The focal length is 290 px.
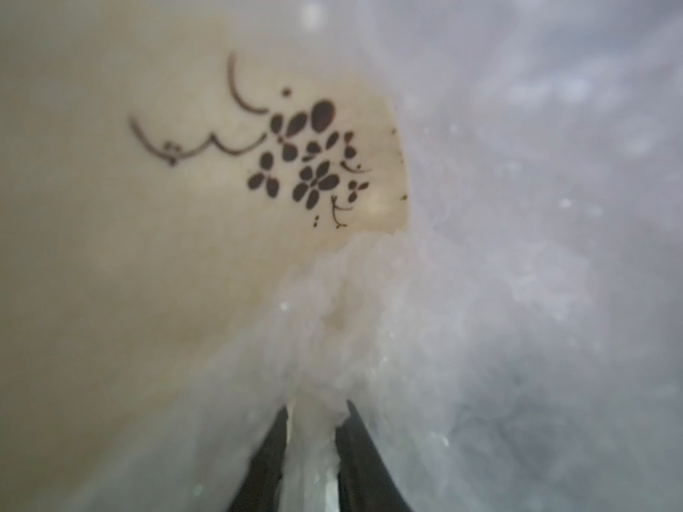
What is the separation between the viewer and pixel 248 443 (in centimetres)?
6.2

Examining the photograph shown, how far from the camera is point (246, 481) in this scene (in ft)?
0.204

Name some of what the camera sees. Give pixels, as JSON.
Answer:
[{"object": "cream plate", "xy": [127, 266]}, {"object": "bubble wrap", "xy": [526, 266]}]

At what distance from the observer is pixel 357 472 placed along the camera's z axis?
2.58 inches

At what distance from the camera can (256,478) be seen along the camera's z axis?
0.205 feet

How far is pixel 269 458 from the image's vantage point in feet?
0.225
